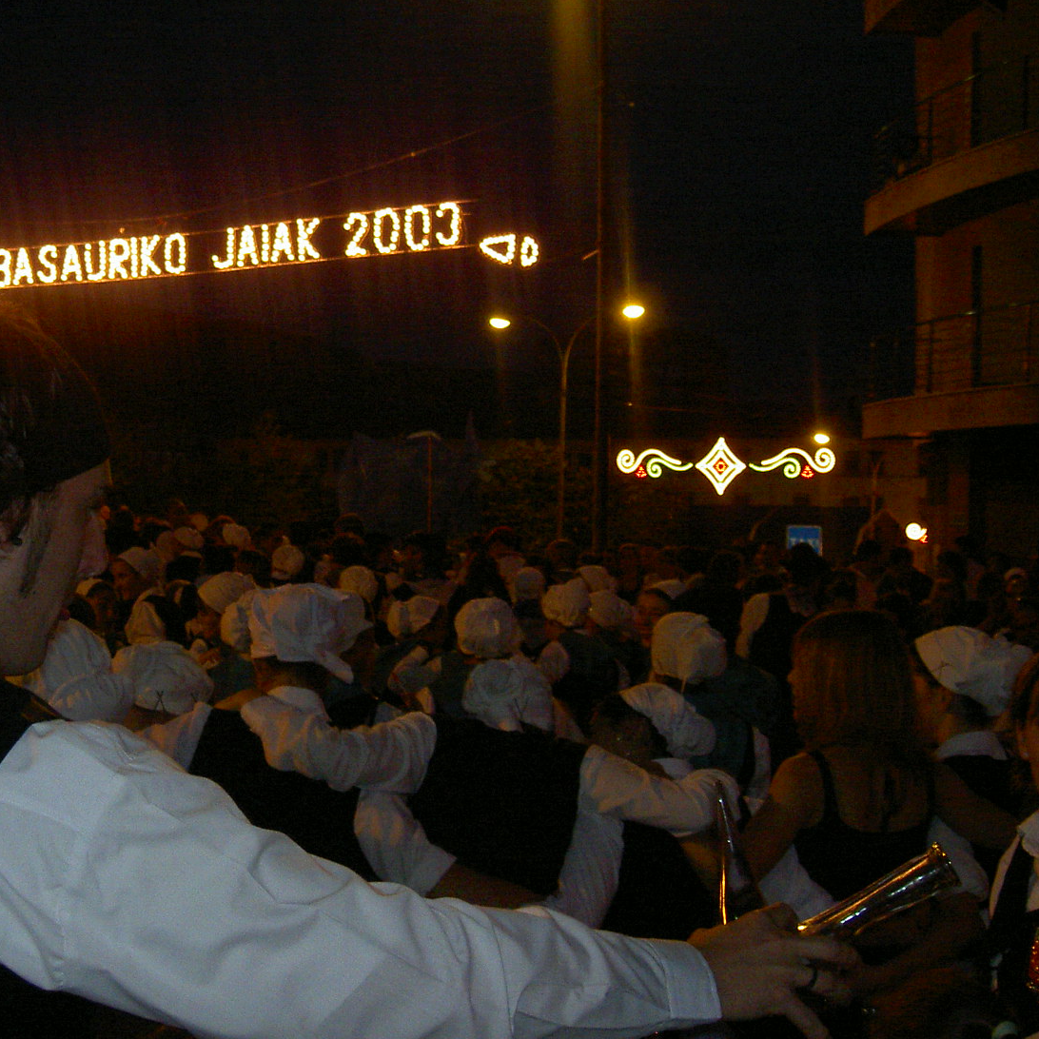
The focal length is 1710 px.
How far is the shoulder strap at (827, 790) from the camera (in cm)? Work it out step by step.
Endpoints: (819, 750), (830, 819)
Real size ≈ 11.6 cm
Size in the image = √((830 − 819)² + (819 − 750)²) = 70 px
Distance = focal length × real size ÷ size in the image = 1710 × 11.6 ÷ 70 = 283.4 cm
